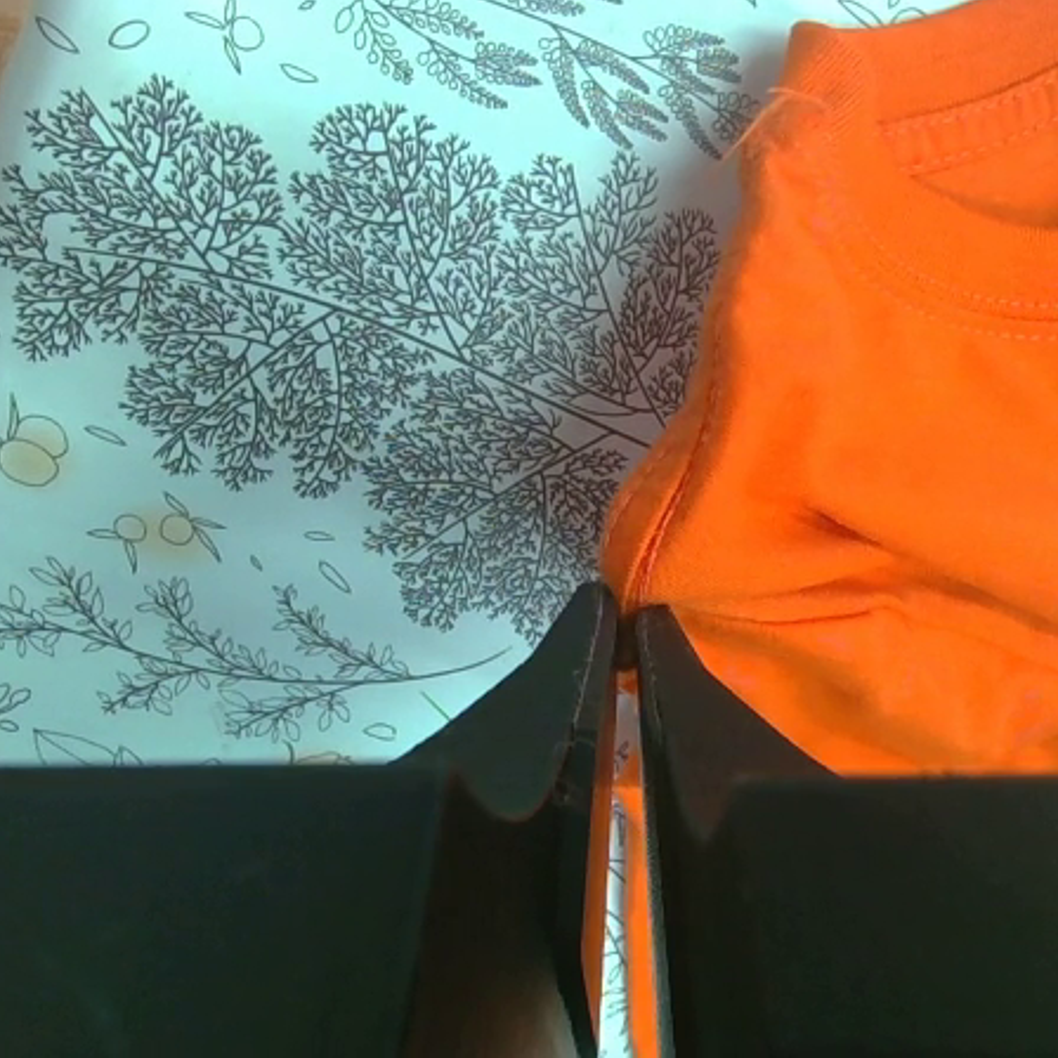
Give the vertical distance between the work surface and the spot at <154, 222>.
about 0.0 cm
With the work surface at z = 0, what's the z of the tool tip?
about 5.7 cm
